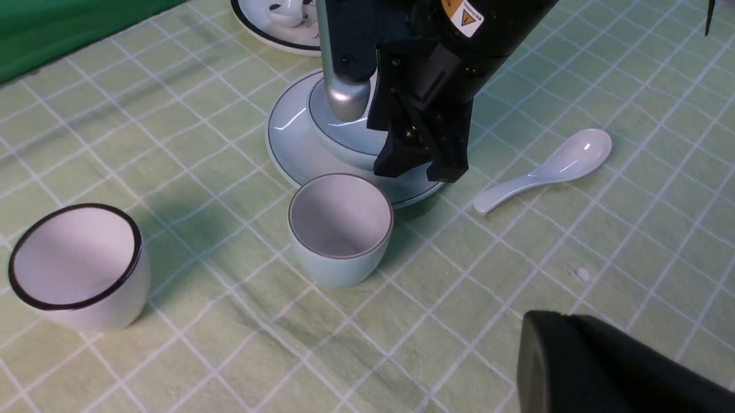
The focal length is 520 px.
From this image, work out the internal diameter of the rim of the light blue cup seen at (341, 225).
About 7 cm.
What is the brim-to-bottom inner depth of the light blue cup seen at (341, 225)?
About 7 cm.
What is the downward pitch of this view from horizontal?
About 55 deg.
